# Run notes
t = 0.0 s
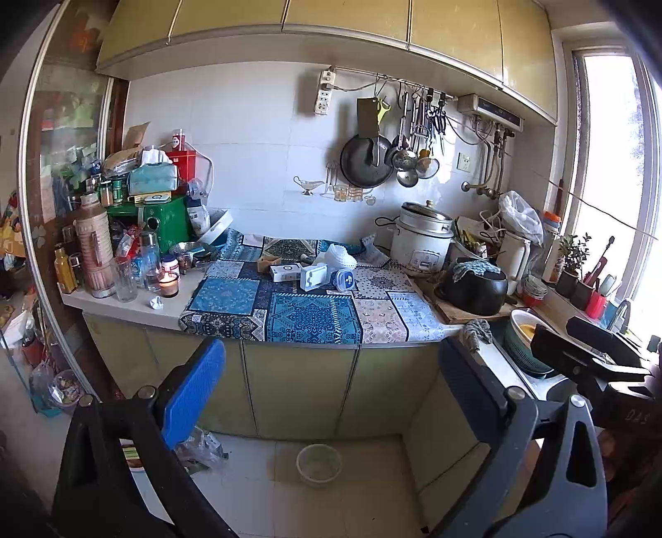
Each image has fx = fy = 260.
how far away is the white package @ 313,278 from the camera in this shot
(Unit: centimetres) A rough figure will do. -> 83 cm
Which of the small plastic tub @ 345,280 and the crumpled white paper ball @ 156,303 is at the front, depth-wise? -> the crumpled white paper ball
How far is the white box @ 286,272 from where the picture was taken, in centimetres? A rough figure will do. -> 86 cm
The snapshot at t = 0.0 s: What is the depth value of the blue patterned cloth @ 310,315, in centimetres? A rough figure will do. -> 71 cm
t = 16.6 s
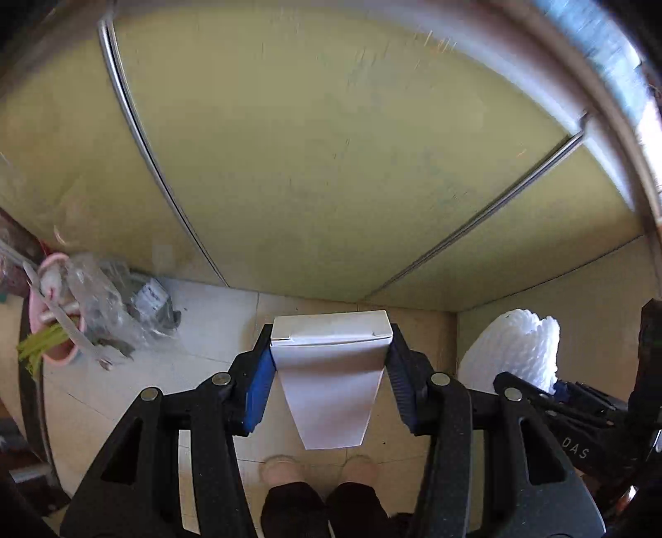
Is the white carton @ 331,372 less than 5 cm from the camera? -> no
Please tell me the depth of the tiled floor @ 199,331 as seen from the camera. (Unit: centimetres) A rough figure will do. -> 61 cm
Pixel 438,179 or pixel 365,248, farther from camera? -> pixel 365,248
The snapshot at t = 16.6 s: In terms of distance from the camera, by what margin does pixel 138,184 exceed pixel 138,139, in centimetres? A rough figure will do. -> 7 cm
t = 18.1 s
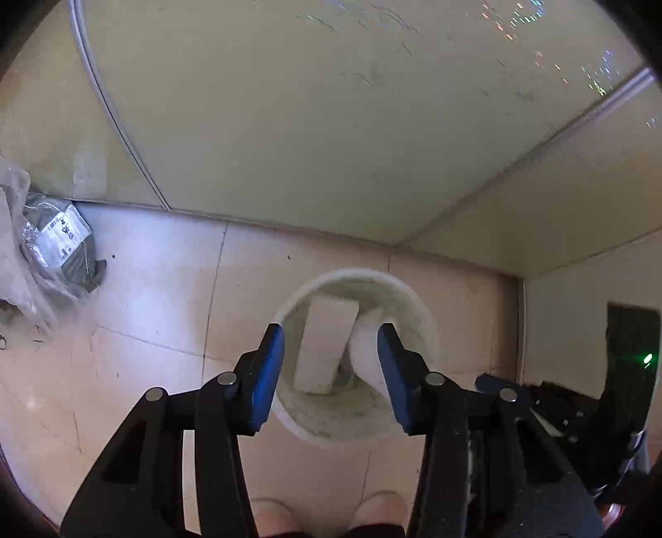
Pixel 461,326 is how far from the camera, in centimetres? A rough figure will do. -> 39 cm
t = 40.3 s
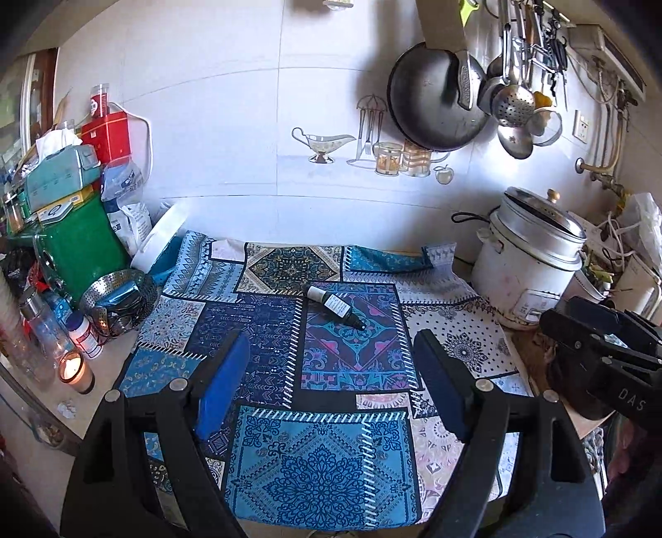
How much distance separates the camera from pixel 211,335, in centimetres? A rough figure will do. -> 43 cm
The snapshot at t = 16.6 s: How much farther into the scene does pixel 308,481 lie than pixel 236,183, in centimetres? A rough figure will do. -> 29 cm
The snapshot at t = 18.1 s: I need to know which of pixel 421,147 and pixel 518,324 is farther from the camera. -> pixel 518,324
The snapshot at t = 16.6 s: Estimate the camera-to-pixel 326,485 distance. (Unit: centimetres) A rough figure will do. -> 53 cm
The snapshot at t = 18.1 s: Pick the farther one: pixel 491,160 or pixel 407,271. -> pixel 407,271
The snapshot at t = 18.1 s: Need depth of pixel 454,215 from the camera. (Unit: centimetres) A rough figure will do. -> 29 cm
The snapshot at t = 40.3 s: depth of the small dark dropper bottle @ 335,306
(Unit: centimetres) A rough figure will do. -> 46 cm
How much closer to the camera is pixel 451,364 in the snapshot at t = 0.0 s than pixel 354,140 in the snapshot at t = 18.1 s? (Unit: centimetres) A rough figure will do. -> 10 cm
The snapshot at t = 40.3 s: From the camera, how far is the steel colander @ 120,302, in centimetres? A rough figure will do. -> 38 cm
